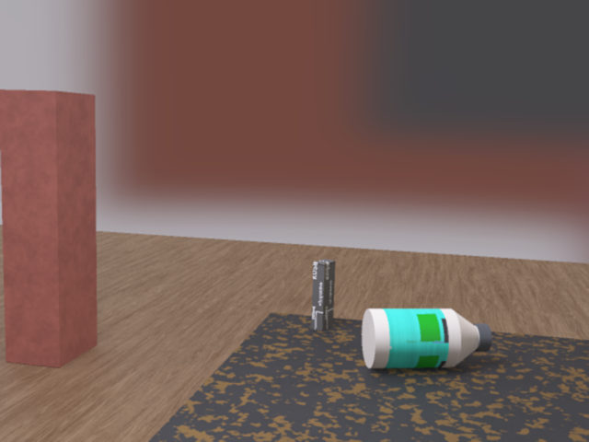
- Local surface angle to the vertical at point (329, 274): 0°
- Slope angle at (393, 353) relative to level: 78°
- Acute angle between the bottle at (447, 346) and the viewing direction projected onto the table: 83°
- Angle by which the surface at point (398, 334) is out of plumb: 24°
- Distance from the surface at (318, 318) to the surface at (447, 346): 7.7 in
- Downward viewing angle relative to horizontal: 8°
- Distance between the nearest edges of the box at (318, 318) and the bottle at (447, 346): 4.0 in
